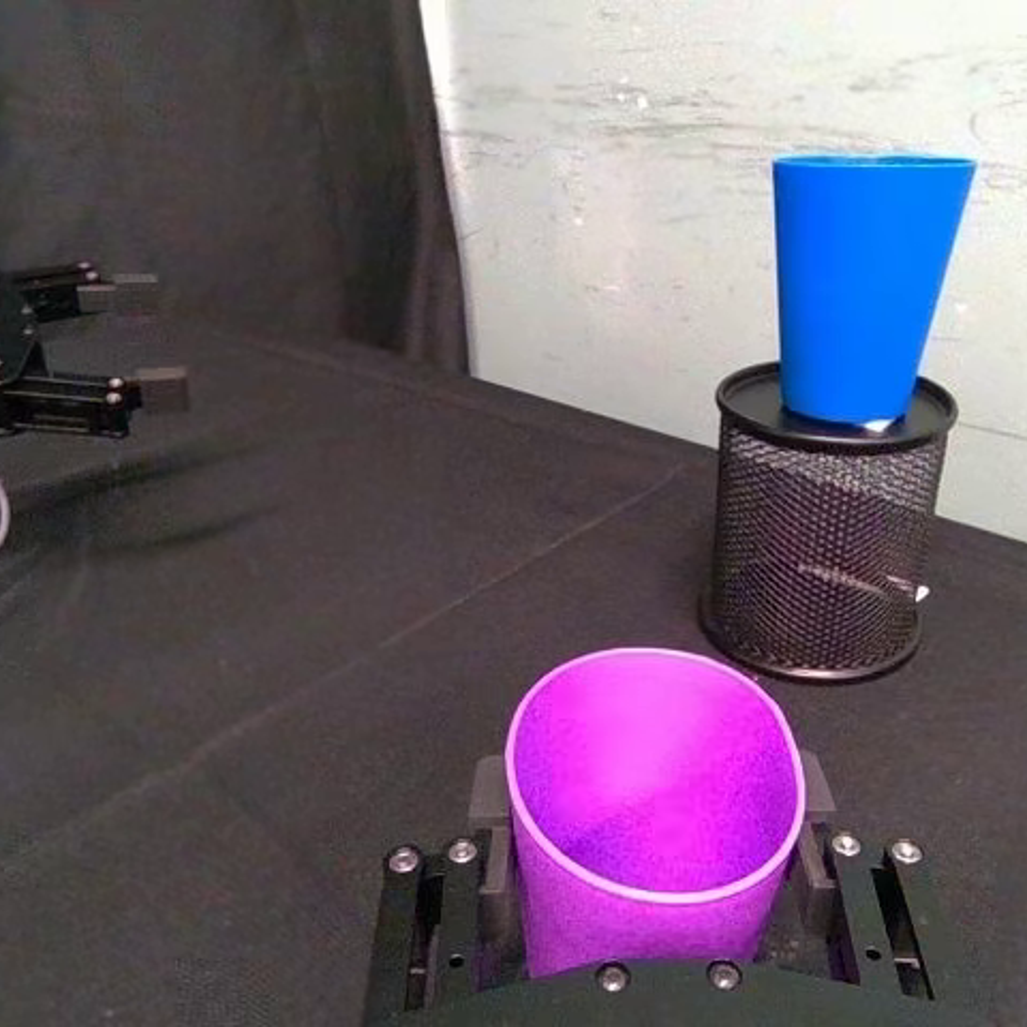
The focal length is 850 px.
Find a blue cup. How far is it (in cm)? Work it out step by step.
Pixel: (865, 223)
Edge pixels: (874, 157), (874, 420)
Apparent size = 420 - 157 = 263 px
Actual size ≈ 8.4 cm
Distance = focal length × actual size / apparent size = 850 × 8.4 / 263 = 27.1 cm
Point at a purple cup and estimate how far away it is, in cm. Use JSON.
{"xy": [655, 775], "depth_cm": 17.1}
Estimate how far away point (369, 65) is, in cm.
87.6
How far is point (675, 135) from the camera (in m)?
0.770
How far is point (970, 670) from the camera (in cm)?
31.9
